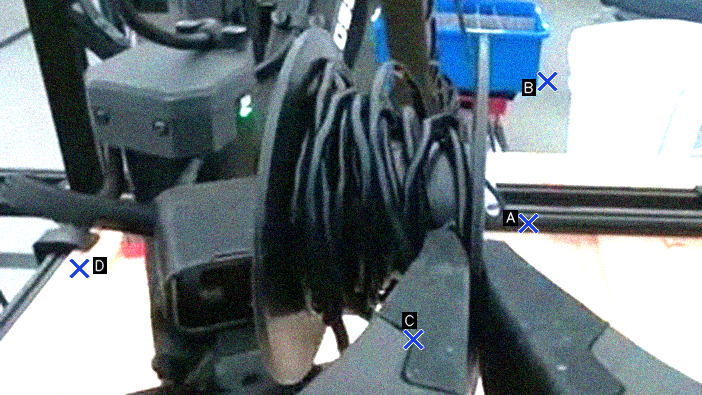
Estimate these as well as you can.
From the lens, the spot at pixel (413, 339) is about 7 cm away.
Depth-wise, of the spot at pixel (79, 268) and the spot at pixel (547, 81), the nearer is the spot at pixel (79, 268).
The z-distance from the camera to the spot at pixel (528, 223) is 69 cm.
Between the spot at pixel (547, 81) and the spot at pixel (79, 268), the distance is 255 cm.
